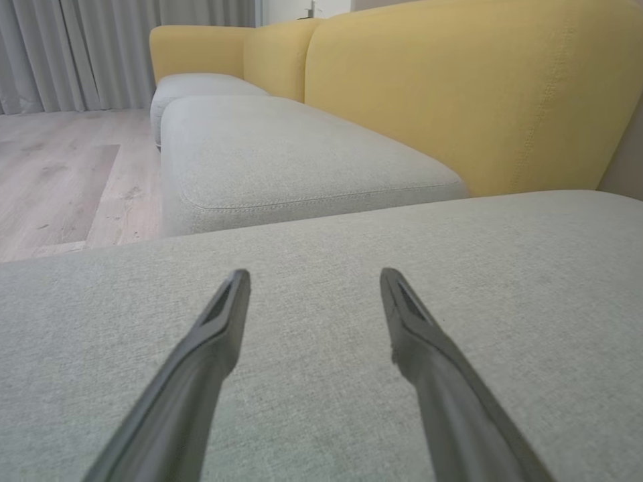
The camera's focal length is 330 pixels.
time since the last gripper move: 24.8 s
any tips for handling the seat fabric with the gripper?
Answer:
press lightly and don't snag it
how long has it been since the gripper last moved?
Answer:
24.8 seconds
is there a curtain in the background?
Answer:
yes, a grey one
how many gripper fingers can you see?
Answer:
there are two gripper fingers.
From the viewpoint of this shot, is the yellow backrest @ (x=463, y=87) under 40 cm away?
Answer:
No.
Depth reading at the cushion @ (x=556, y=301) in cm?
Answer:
About 23.3 cm.
